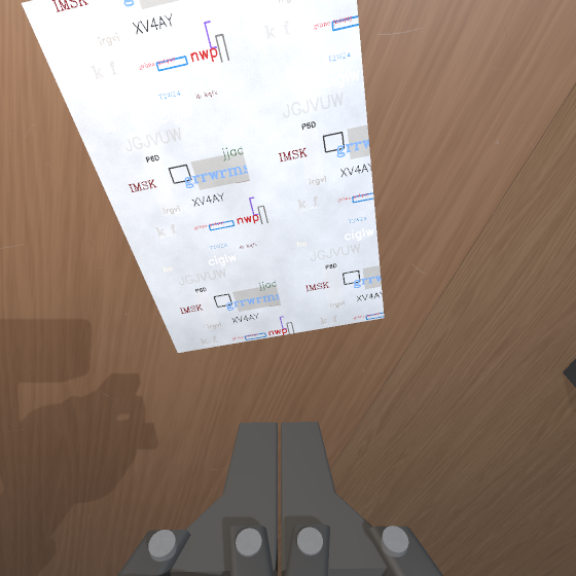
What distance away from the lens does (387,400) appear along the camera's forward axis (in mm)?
1649

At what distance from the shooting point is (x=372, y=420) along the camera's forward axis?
1709 mm

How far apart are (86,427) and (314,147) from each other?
1.317 feet

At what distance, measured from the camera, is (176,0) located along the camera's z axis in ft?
0.844

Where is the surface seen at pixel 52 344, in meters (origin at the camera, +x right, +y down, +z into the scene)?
(-0.234, 0.056, 0.401)

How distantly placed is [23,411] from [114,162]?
0.319m

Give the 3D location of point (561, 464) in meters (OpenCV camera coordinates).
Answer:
(1.289, 0.832, 1.903)

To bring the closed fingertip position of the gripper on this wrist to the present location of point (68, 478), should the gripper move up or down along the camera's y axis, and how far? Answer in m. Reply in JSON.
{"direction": "down", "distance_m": 0.208}

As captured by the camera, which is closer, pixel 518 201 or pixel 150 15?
pixel 150 15

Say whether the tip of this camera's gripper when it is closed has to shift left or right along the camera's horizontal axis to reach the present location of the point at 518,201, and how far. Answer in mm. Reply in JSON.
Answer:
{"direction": "right", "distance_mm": 695}

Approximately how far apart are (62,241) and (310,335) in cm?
23.9

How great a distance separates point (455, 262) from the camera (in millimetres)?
363

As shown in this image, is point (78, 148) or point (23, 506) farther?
point (23, 506)

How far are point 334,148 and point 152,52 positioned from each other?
14.2cm

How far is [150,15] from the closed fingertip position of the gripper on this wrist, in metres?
0.281

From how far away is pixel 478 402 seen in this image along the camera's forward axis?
1668 millimetres

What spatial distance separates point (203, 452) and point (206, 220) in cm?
30.5

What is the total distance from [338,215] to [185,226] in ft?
0.422

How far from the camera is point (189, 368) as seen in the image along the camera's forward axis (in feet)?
1.386

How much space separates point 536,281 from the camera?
1362 millimetres

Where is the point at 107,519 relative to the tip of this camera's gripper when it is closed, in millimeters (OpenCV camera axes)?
(-252, 291, 469)

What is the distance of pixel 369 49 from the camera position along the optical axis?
274 mm

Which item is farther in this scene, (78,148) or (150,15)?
(78,148)

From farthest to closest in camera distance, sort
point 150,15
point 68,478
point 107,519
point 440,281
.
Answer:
point 107,519 > point 68,478 > point 440,281 > point 150,15

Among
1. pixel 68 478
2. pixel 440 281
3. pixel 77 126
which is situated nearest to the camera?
pixel 77 126

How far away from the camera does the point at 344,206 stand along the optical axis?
332 millimetres

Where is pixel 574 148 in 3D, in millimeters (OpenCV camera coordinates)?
(804, -391, 1132)
